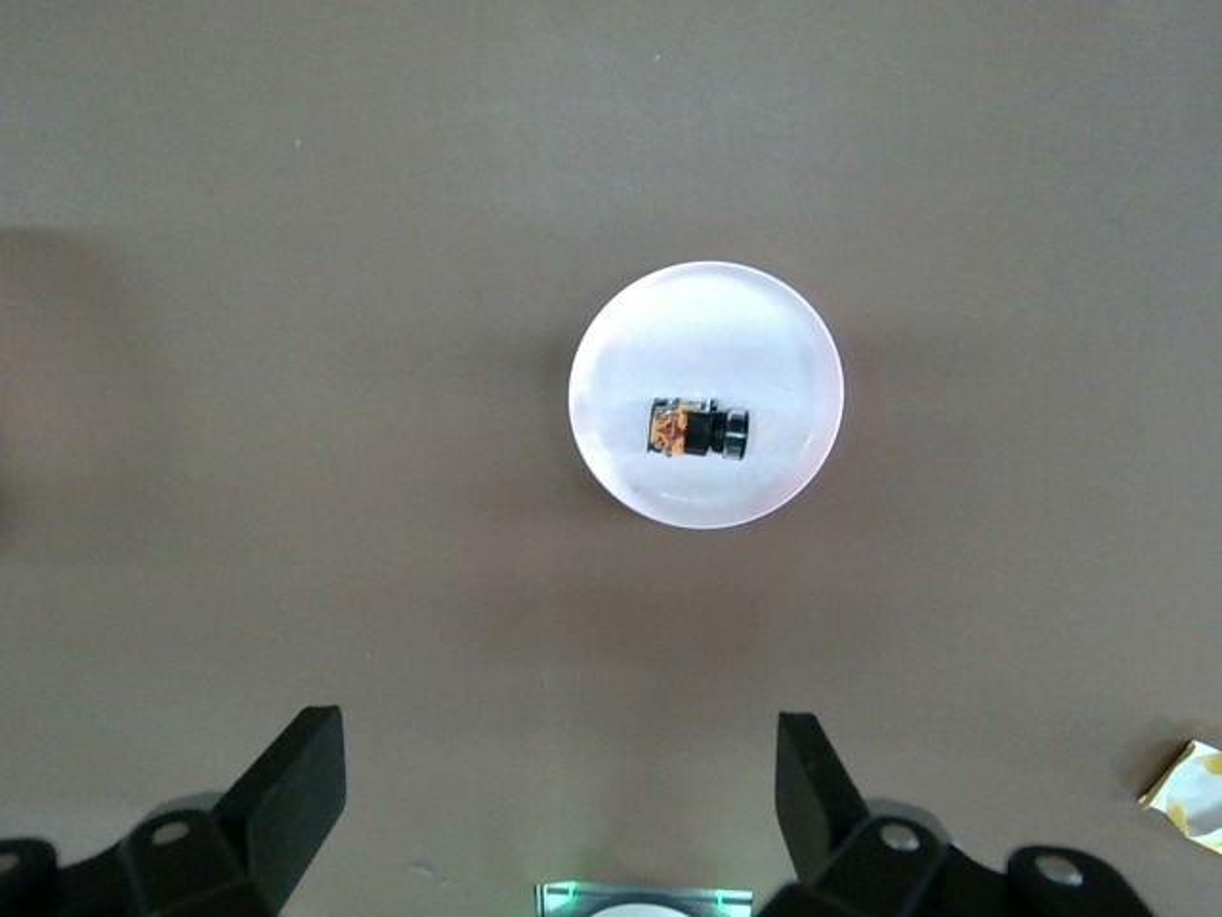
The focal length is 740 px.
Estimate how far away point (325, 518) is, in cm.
56.7
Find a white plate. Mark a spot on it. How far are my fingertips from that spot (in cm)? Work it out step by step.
Where the fingertips would meet: at (567, 730), depth ≈ 16.4 cm
White plate: at (701, 329), depth ≈ 50.0 cm
Ahead = object depth - fingertip depth = 50.0 - 16.4 = 33.6 cm
Right of the fingertips ≈ 6.9 cm
Down from the fingertips ≈ -14.9 cm
Distance = √(ahead² + right² + down²) = √(33.6² + 6.9² + (-14.9)²) = 37.4 cm
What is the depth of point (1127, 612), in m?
0.55
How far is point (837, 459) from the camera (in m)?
0.53
